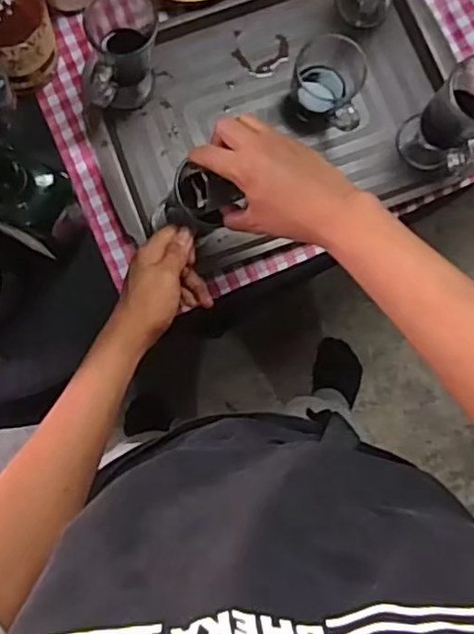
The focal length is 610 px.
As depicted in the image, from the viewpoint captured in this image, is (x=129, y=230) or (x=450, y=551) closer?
(x=450, y=551)

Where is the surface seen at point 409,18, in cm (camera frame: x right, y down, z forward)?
(20.2, -35.7, 72.3)

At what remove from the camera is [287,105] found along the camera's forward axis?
2.315 ft

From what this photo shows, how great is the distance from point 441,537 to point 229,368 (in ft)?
3.417

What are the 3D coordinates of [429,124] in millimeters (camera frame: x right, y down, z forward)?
(199, -206, 656)

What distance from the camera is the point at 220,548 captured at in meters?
0.317

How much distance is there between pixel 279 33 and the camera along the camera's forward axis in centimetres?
71.6

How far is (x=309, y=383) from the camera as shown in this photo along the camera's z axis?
1.400m

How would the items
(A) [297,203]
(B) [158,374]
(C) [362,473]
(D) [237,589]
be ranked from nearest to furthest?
(D) [237,589] → (C) [362,473] → (A) [297,203] → (B) [158,374]

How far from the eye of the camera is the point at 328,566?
314 mm

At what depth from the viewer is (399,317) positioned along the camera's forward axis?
450 mm

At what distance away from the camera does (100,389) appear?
0.483 meters

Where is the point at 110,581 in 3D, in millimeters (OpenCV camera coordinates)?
(-63, 125, 305)

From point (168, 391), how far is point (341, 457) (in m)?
0.993

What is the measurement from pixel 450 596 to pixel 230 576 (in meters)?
0.096

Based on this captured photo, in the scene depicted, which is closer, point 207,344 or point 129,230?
point 129,230

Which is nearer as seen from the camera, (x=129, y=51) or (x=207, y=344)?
(x=129, y=51)

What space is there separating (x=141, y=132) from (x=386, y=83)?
0.299 m

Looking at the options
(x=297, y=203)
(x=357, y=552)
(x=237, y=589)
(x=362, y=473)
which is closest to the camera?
(x=237, y=589)

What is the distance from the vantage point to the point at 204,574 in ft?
0.979

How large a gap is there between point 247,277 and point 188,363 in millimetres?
689

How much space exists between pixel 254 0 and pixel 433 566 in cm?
65.1

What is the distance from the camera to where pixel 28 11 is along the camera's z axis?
56.5 centimetres
